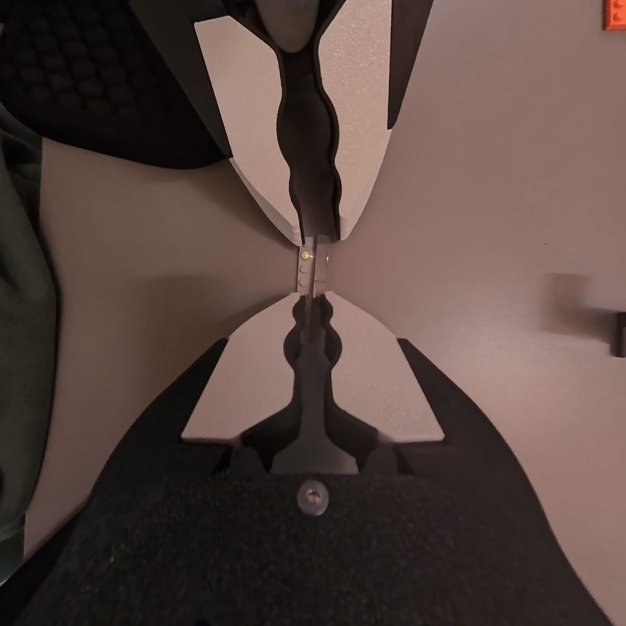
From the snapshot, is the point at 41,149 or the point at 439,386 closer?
the point at 439,386

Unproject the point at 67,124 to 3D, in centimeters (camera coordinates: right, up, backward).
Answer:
(-15.6, 12.0, -16.7)

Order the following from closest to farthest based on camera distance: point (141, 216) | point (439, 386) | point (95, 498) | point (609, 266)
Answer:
point (95, 498), point (439, 386), point (609, 266), point (141, 216)

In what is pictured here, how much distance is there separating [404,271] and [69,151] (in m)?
0.243

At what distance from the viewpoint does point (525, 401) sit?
144 millimetres

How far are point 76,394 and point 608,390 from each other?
31.2cm

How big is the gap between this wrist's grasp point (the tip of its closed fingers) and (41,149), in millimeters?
246

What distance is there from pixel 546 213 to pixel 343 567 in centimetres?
19.3

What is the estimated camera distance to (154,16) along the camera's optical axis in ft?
0.284

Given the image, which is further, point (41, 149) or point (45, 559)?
point (41, 149)

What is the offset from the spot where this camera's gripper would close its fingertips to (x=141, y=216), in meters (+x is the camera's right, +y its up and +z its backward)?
(-0.114, 0.056, -0.031)

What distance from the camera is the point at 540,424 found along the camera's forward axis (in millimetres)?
142

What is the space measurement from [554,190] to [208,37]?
0.185m

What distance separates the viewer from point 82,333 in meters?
0.174

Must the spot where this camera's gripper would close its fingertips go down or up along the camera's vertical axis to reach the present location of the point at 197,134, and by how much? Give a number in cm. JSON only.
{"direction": "up", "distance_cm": 9.9}

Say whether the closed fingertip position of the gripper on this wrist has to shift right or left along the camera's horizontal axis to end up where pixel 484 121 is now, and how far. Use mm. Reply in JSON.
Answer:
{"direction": "right", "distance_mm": 102}

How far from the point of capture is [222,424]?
0.218ft

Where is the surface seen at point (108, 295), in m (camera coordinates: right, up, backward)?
(-0.135, 0.012, -0.174)

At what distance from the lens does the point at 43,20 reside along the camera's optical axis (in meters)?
0.170

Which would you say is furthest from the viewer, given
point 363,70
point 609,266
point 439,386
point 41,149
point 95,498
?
point 41,149

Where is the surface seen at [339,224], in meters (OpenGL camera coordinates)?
(0.014, 0.047, -0.140)

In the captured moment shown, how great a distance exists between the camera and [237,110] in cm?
10.4

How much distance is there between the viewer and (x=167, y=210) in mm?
174

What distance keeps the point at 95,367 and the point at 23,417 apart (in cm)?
4.3

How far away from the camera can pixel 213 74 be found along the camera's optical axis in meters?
0.097

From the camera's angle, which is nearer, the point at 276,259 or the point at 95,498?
the point at 95,498

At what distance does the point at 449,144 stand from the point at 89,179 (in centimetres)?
23.7
